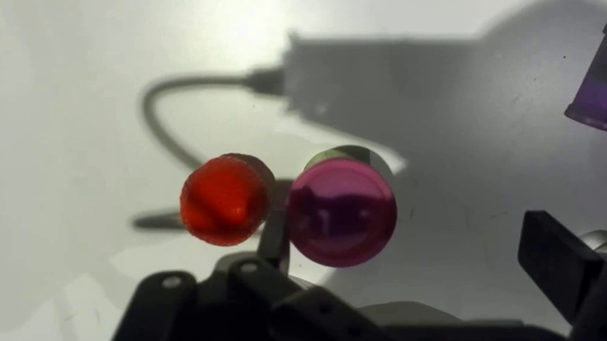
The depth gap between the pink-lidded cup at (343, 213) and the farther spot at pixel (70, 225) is 6.3 cm.
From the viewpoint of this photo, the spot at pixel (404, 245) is 25.5 cm away.
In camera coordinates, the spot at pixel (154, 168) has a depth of 24.6 cm.
